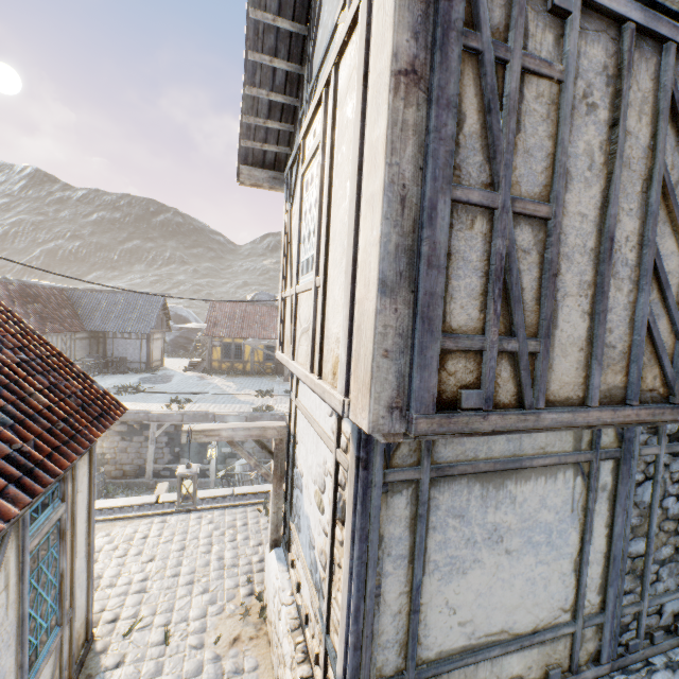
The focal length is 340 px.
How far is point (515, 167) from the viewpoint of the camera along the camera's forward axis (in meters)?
2.20

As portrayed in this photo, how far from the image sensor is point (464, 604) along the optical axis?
10.1 feet

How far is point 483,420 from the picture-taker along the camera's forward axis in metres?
2.20

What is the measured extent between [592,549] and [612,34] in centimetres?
455

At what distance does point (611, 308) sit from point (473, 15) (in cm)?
218

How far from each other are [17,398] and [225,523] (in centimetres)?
527

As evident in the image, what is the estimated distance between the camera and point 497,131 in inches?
82.6

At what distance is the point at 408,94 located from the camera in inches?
77.9

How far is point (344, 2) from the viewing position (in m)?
3.14

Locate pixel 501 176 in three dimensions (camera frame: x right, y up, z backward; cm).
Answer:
(102, 102, -213)

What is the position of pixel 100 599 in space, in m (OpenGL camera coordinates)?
(-3.83, -4.17, -5.44)

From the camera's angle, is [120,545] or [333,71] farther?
[120,545]

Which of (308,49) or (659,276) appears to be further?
(308,49)

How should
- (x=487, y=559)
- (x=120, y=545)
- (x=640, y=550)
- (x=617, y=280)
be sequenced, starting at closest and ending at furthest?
(x=617, y=280) < (x=487, y=559) < (x=640, y=550) < (x=120, y=545)

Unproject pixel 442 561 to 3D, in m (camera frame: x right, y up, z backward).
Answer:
(0.90, -1.94, -2.97)

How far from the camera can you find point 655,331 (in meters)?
2.69

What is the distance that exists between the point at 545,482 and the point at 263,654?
4.51 meters

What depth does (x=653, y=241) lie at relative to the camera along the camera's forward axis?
2.60 m

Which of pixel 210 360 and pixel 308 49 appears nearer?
pixel 308 49

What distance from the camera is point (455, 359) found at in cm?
216

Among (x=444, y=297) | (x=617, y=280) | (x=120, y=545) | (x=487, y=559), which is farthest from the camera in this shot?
(x=120, y=545)

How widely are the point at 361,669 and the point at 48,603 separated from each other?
3.29 m

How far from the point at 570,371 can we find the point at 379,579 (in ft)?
7.27
